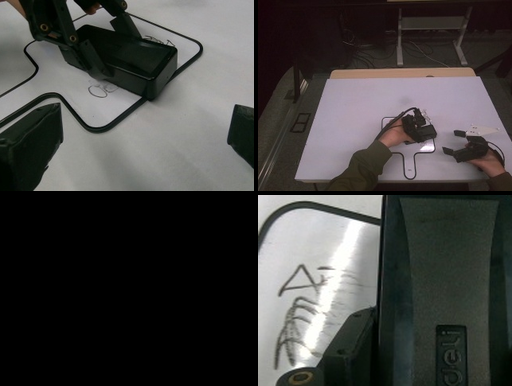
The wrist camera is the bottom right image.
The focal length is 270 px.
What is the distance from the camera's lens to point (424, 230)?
0.087 meters

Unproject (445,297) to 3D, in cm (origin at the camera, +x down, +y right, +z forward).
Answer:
(0.2, 1.8, 8.0)

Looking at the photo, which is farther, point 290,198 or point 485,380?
point 290,198

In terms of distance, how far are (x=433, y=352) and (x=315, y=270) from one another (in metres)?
0.074

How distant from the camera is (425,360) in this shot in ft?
0.247

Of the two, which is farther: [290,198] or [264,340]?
[290,198]

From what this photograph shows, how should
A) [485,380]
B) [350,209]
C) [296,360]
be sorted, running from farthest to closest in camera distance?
[350,209] → [296,360] → [485,380]

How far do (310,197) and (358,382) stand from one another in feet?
0.348

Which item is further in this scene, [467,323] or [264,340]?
[264,340]

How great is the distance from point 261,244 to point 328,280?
37mm

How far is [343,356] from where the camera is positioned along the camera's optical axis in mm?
64

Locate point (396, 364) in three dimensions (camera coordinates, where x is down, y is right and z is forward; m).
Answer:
(0.021, 0.003, 0.076)

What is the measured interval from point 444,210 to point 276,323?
85 mm

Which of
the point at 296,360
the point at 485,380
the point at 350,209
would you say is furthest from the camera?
the point at 350,209

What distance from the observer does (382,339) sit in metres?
0.079

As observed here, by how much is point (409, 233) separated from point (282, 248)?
7.2 centimetres

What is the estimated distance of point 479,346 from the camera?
0.246ft

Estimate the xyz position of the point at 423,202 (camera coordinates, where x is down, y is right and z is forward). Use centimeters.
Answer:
(-2.8, 1.3, 8.9)

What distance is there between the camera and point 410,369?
0.246 feet

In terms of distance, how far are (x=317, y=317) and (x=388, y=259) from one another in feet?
0.171

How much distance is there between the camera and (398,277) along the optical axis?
0.273ft

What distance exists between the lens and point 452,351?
0.247 ft

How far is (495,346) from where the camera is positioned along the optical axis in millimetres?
75
